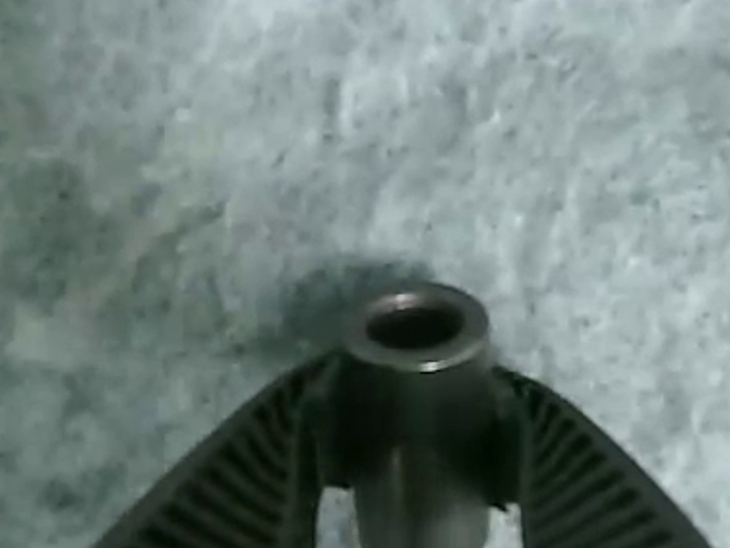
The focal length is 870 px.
- Measured from the camera, is the spot at pixel x=651, y=405 farther than the spot at pixel x=2, y=547?
a: Yes
b: No
- b
- Please determine whether the spot at pixel x=486, y=378 is closer to the camera than the spot at pixel x=219, y=332.
a: No
b: Yes
- b
- Which is the closer of the two, the sleeve @ x=417, y=452 or the spot at pixel x=283, y=8?
a: the spot at pixel x=283, y=8
b: the sleeve @ x=417, y=452
- b
